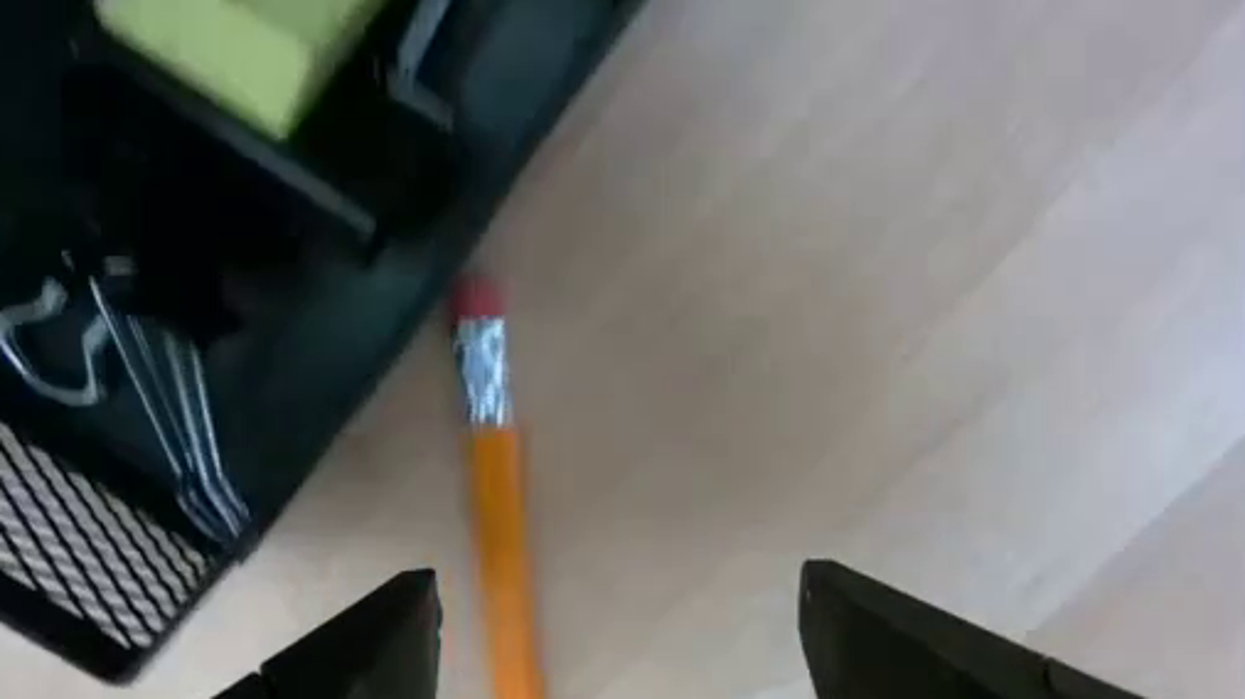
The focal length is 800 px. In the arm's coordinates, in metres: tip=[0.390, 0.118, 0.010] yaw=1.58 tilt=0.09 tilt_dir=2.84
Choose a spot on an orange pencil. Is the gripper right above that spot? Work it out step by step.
Orange pencil: pixel (495, 591)
Going straight down, the gripper lands at: (605, 560)
Offset right in the image ≈ -0.016 m
Offset up in the image ≈ -0.005 m
Image right, in the arm's axes = (cos(yaw), sin(yaw)) = (cos(1.58), sin(1.58)) = (-0.009, 1.000)
Image up, in the arm's axes = (-sin(yaw), cos(yaw)) = (-1.000, -0.009)
Move = offset right * image right + offset up * image up = -0.016 * (-0.009, 1.000) + (-0.005) * (-1.000, -0.009) = (0.005, -0.016) m
Target = tip + move = (0.390, 0.118) + (0.005, -0.016) = (0.395, 0.102) m
Distance to move = sqrt(0.005^2 + (-0.016)^2) = 0.017 m
Lined up (within 0.02 m)? 0.017 < 0.02, so yes
